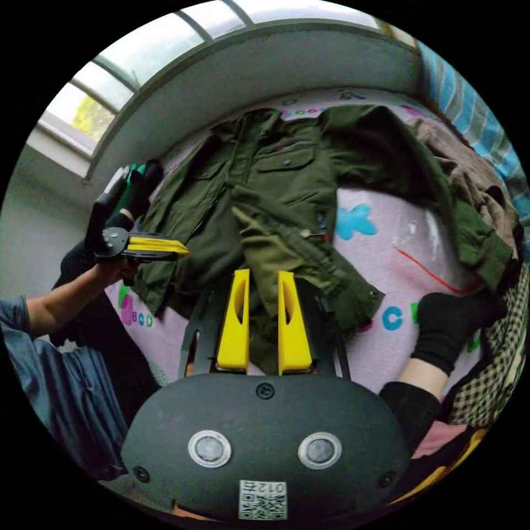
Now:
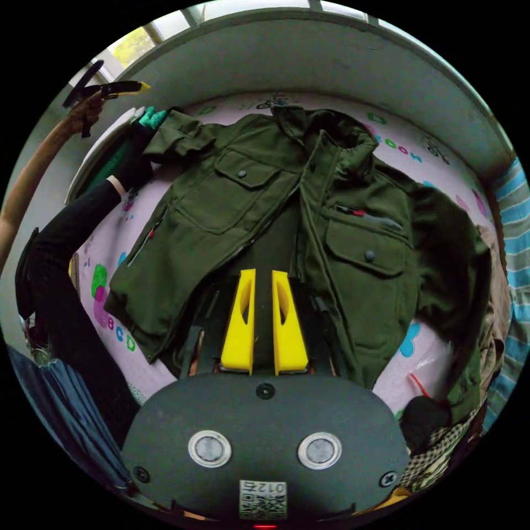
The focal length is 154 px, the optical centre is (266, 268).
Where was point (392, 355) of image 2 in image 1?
[331, 198]
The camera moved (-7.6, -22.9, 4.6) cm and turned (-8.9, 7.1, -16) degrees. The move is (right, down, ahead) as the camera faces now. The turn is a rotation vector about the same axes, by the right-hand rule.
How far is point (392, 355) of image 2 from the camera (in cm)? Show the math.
In image 1: (331, 198)
Lens distortion: too large to triangulate
Estimated depth ≈ 15.3 cm
